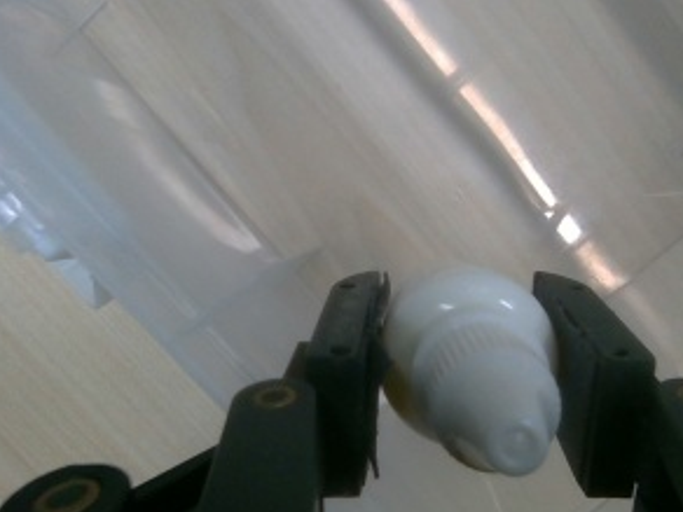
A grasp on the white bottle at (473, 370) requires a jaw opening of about 28 mm.
